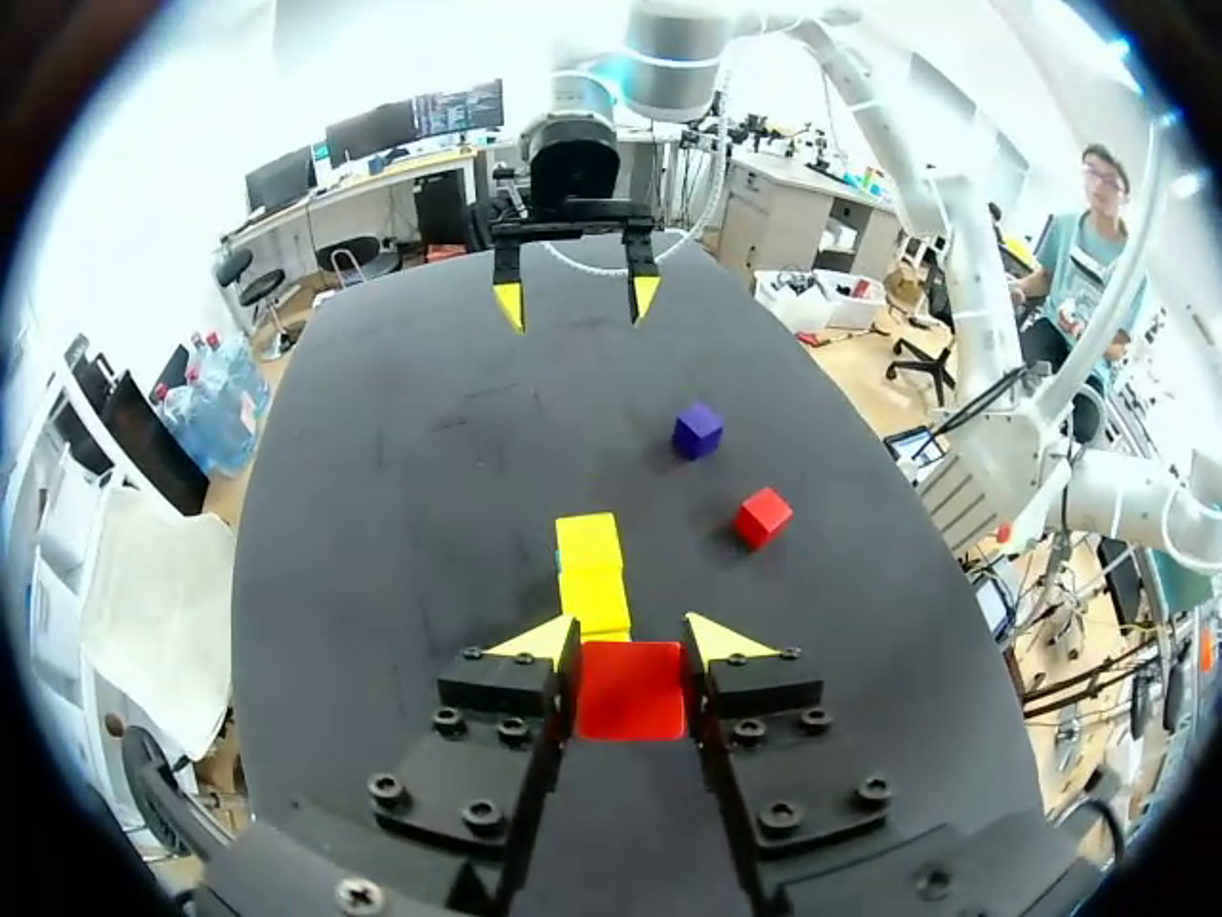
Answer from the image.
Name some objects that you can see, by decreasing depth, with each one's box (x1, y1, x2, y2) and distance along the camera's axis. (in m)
1. white plastic bin: [815, 269, 886, 331]; 1.840 m
2. white cabinet: [718, 155, 899, 287]; 1.522 m
3. black office chair: [886, 264, 955, 407]; 1.351 m
4. black office chair: [315, 237, 403, 288]; 1.160 m
5. purple cube: [672, 403, 724, 460]; 0.330 m
6. yellow cube: [556, 512, 622, 573]; 0.199 m
7. yellow cube: [558, 567, 630, 640]; 0.182 m

